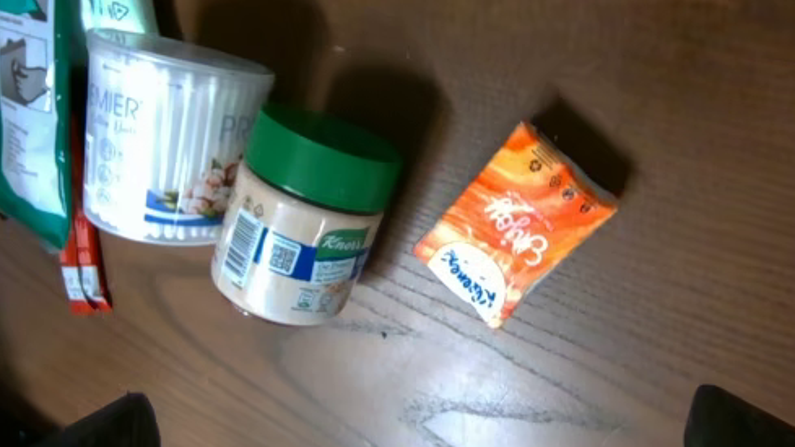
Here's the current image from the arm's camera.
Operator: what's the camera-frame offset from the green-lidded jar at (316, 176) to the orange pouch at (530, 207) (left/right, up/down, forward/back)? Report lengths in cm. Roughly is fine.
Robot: Right by 8 centimetres, down by 1 centimetre, forward by 0 centimetres
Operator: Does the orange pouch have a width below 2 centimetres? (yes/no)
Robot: No
